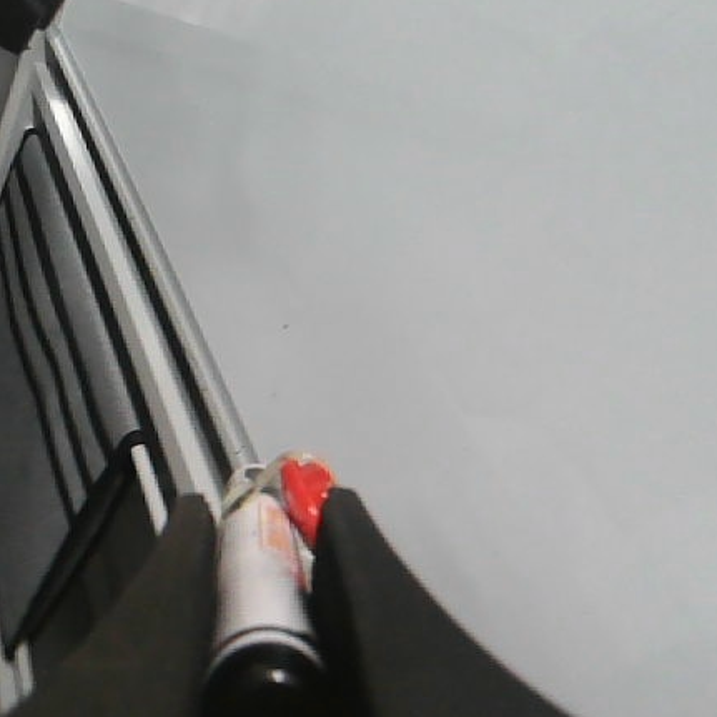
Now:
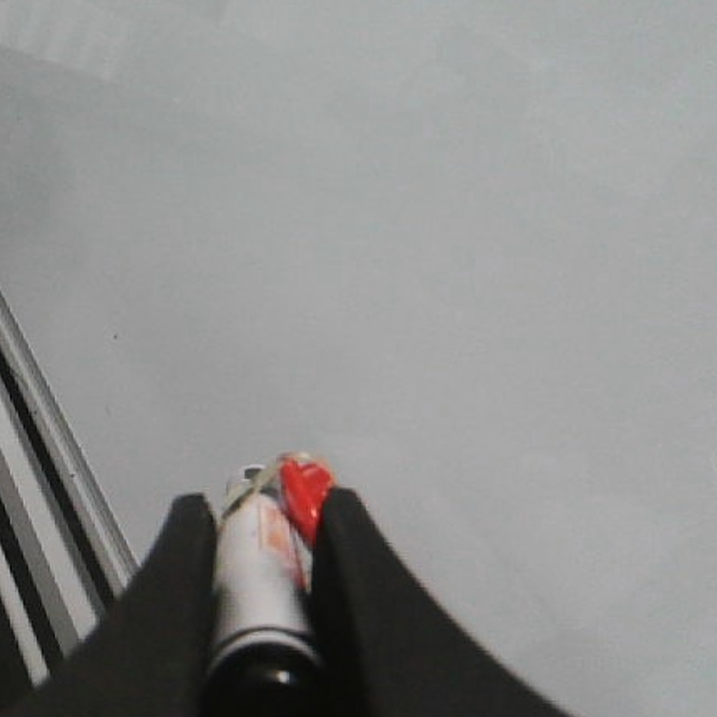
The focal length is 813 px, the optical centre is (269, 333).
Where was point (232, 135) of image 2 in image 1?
[415, 142]
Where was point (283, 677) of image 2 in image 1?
moved
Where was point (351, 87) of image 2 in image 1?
[547, 103]
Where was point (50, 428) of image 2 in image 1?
[218, 406]
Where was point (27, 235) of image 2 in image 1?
[202, 220]
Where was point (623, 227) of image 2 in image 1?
out of view
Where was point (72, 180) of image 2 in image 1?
[249, 172]
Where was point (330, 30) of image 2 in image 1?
[527, 44]
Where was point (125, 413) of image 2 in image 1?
[292, 400]
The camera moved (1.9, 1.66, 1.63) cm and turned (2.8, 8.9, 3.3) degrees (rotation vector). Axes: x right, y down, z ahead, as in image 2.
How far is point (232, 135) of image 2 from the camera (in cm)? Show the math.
Same point in image 1: (415, 142)
Lens distortion: small
Without the rotation = (415, 142) rotated by (-2.8, -8.9, -3.3) degrees = (277, 182)
Parallax in y = 182 - 135 = 47 px
Pixels from centre = 182 - 333 = -151 px
Depth = (focal length * move down - pixels from centre * move ahead) / parallax = (813 * 1.66 - (-151) * 1.63) / 47 = (1349.58 - (-246.13)) / 47 = 1595.71 / 47 = 34.0 cm
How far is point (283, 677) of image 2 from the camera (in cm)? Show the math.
Same point in image 1: it moved, so can't triangulate
Depth by eye ~ 8.0 cm
